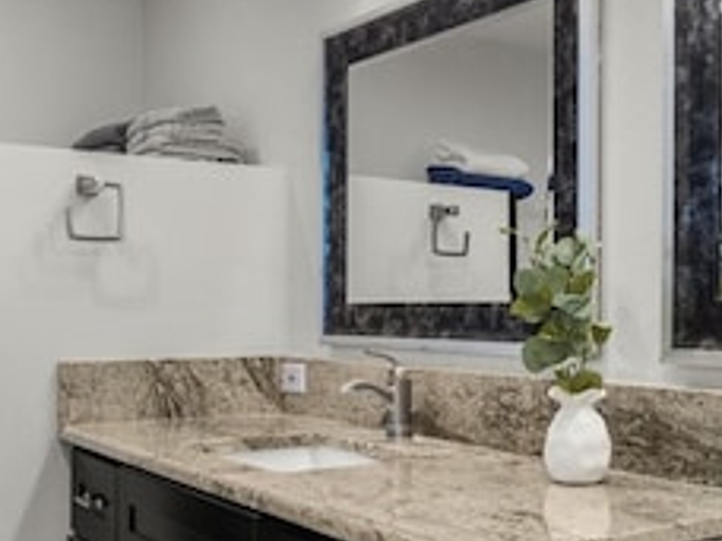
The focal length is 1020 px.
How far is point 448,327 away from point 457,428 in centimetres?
24

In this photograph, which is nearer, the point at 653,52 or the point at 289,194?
the point at 653,52

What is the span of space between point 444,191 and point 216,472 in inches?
34.3

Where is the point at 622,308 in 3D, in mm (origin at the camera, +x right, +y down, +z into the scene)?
(473, 69, 1802)

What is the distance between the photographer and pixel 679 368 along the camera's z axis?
168cm

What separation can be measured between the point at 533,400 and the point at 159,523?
2.52ft

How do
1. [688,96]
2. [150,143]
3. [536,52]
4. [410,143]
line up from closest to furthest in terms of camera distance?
[688,96] < [536,52] < [410,143] < [150,143]

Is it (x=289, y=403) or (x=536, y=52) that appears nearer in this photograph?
(x=536, y=52)

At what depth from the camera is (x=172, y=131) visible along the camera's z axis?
2.86m

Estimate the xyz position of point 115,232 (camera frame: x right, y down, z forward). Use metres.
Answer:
(-0.61, -0.09, 2.67)

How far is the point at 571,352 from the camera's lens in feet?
5.54

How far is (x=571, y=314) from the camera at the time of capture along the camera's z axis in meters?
1.69

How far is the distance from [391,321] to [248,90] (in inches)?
40.3

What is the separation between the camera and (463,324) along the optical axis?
7.33ft

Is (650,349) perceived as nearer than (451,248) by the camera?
Yes

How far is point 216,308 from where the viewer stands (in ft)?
9.31

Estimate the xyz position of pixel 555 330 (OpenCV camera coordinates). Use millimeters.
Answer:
(331, 102, 1693)

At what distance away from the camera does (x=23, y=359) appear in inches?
99.4

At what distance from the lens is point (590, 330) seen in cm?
168

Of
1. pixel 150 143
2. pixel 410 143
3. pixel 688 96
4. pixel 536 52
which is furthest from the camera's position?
pixel 150 143

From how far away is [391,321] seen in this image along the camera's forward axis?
2461 mm

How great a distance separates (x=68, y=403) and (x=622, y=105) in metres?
1.53

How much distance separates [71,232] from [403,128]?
2.83 ft
